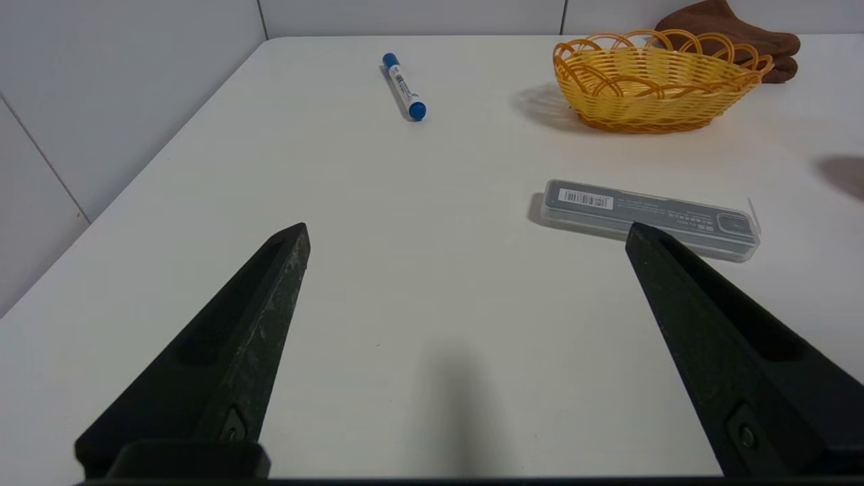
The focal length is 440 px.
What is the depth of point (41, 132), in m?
0.279
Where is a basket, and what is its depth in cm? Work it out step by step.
Location: (652, 100)
Edge pixels: (558, 83), (760, 79)
Size in the image = √((760 - 558)² + (83 - 79)²) = 202 px
True size ≈ 15.7 cm
Depth = focal length · true size / size in the image = 440 · 15.7 / 202 = 34.2 cm
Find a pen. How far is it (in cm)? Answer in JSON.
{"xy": [415, 106], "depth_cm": 39.4}
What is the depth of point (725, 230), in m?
0.263
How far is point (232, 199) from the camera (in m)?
0.322
